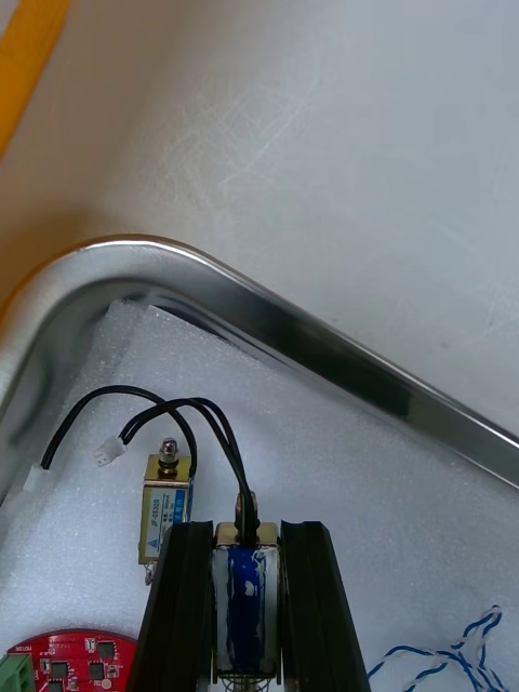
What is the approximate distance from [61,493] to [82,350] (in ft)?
0.18

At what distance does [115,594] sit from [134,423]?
67mm

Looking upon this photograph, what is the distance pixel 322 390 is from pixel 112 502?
0.08 m

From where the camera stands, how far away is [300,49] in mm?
120

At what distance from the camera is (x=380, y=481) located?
0.460ft

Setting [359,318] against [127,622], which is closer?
[359,318]

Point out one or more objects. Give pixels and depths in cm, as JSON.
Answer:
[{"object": "metal tray", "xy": [324, 346], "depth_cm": 10.4}]

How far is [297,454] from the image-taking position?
0.456 ft

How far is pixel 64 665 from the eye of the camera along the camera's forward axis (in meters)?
0.15

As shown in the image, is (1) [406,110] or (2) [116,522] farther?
(2) [116,522]

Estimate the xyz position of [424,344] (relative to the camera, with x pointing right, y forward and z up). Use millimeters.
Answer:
(55, 134, -3)

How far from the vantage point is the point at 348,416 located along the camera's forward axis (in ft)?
0.45

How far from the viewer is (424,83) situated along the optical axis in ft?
0.40

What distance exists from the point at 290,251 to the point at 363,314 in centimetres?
3.0

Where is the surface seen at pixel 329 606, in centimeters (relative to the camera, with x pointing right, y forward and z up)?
(1.4, 7.6, -4.9)

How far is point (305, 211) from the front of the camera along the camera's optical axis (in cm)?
12.8

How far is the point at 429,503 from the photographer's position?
0.463 feet
